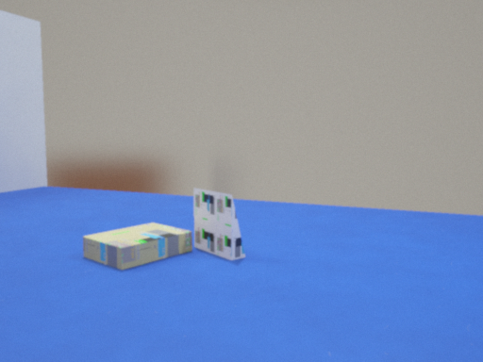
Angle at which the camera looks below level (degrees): 6 deg
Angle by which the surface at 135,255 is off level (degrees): 90 deg
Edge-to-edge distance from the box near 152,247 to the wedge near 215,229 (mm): 14 mm
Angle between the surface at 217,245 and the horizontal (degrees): 90 deg
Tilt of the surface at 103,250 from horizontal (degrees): 90 deg
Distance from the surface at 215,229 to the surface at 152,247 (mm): 84 mm
